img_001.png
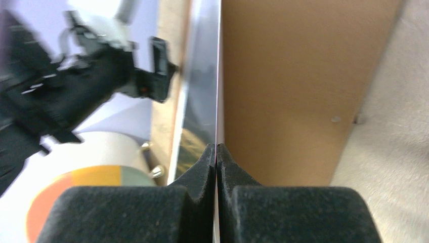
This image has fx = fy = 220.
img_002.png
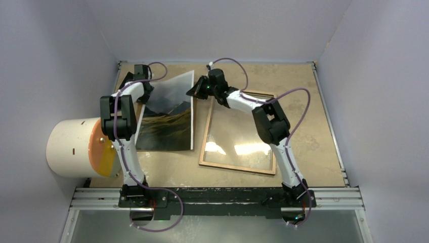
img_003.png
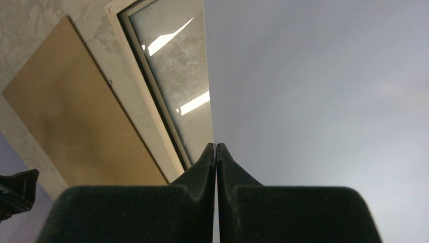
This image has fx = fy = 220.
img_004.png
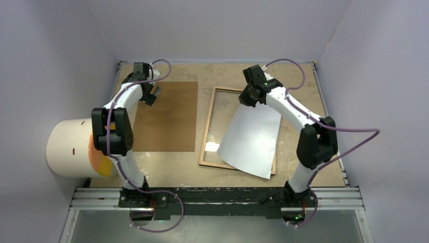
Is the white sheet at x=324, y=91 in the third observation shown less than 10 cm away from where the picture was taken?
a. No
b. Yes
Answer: a.
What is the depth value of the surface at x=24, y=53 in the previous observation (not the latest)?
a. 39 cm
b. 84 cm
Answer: a.
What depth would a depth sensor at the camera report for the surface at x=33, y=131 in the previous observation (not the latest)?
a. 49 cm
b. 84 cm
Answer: a.
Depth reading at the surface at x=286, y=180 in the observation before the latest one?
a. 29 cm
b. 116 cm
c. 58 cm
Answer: a.
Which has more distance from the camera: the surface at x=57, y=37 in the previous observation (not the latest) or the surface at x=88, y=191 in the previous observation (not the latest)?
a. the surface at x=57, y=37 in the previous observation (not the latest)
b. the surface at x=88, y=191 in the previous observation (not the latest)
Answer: a.
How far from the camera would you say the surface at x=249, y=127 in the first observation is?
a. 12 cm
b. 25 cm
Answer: b.
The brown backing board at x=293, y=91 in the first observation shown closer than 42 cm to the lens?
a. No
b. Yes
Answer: b.
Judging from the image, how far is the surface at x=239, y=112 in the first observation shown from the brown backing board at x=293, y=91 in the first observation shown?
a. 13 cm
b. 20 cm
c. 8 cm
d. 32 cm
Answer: c.
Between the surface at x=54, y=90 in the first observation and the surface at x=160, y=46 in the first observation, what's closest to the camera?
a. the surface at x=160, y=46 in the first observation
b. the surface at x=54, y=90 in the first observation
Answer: b.
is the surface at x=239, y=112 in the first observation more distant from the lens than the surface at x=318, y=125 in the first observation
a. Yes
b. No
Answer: a.
